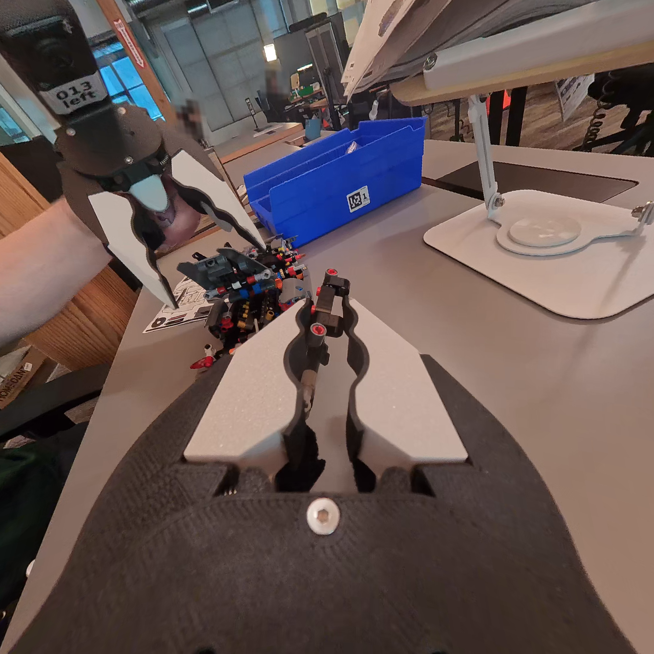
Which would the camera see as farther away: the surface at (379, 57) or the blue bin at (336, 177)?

The blue bin at (336, 177) is further.

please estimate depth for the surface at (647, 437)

Its depth is about 15.6 cm.

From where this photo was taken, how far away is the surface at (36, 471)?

Looks like 29.1 cm.

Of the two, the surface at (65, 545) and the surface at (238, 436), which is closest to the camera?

The surface at (238, 436) sits closer.

